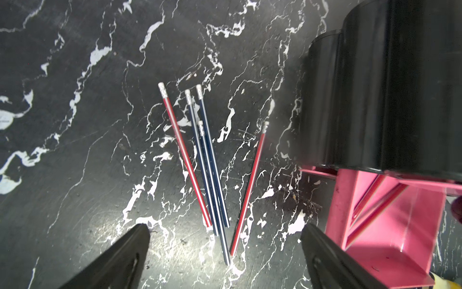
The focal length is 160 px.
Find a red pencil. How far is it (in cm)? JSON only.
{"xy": [167, 103], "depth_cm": 20.5}
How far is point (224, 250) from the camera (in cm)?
22.1
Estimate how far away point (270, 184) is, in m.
0.25
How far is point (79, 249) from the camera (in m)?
0.17
